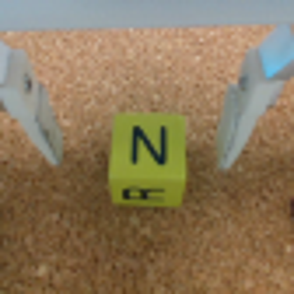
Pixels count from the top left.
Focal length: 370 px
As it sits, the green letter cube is 3.5 centimeters tall.
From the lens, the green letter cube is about 16.7 centimeters away.
